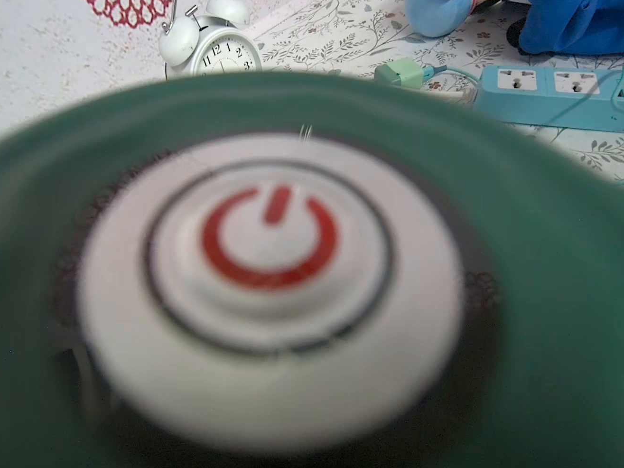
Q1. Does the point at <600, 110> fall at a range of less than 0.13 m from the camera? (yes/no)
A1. no

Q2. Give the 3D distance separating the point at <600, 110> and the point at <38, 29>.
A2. 0.618 m

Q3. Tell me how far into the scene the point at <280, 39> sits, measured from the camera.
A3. 0.525 m

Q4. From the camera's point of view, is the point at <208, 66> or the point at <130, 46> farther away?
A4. the point at <130, 46>

